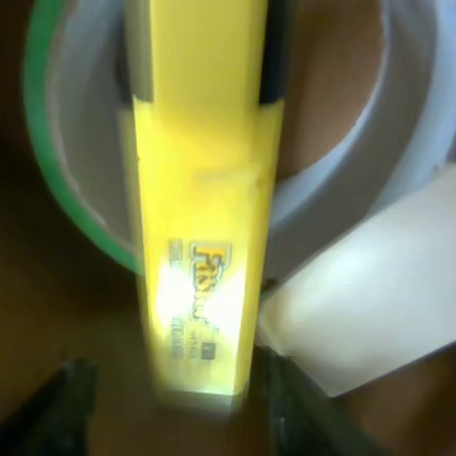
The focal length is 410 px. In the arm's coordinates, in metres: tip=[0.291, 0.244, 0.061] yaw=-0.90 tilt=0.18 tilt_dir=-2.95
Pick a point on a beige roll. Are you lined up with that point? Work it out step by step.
Beige roll: pixel (424, 265)
Going straight down, the gripper lands at: (181, 358)
Gap right in the picture ≈ 0.046 m
Gap up in the picture ≈ 0.034 m
Picture right, in the arm's axes = (cos(yaw), sin(yaw)) = (cos(-0.90), sin(-0.90)) = (0.622, -0.783)
Picture up, in the arm's axes = (-sin(yaw), cos(yaw)) = (0.783, 0.622)
Move = gap right * picture right + gap up * picture up = 0.046 * (0.622, -0.783) + 0.034 * (0.783, 0.622) = (0.055, -0.015) m
Target = tip + move = (0.291, 0.244) + (0.055, -0.015) = (0.346, 0.229) m
Length of the move = sqrt(0.055^2 + (-0.015)^2) = 0.057 m
Lined up (within 0.02 m)? 0.057 >= 0.02, so no
